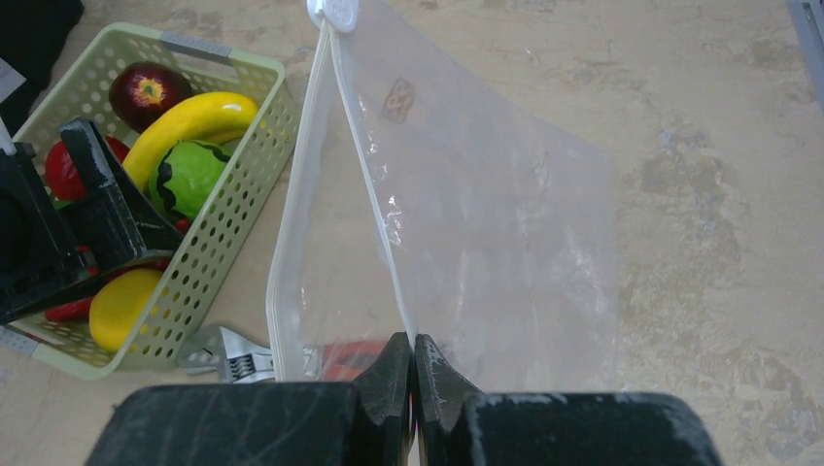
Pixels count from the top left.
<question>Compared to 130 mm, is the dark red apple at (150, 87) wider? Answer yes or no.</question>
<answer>No.</answer>
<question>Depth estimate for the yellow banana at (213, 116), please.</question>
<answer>393 mm.</answer>
